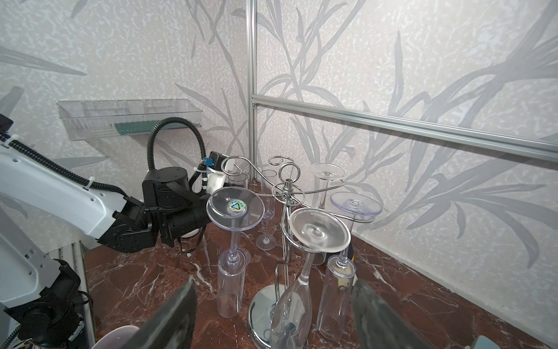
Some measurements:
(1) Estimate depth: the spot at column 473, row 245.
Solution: 51.6 cm.
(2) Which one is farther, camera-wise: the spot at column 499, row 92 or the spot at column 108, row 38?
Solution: The spot at column 108, row 38.
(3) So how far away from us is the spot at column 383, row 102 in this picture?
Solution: 57.5 cm.
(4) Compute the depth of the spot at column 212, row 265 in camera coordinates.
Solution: 58.7 cm.
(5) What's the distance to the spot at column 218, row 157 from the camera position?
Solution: 40.0 cm.
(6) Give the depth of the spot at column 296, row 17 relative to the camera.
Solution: 68.8 cm.
